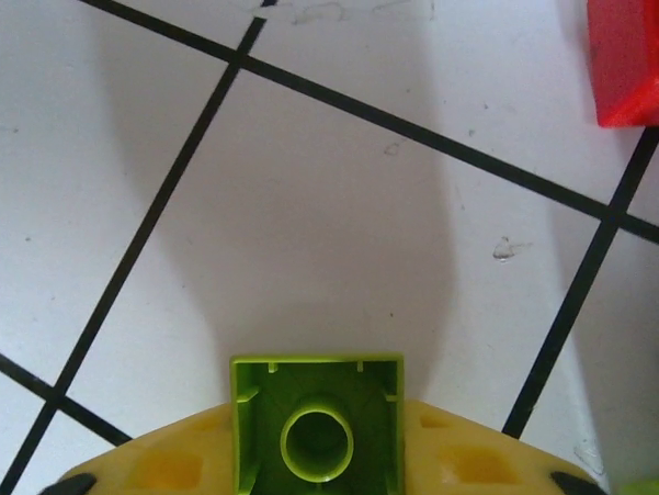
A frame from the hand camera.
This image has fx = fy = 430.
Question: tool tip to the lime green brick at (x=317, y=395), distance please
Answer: 13 millimetres

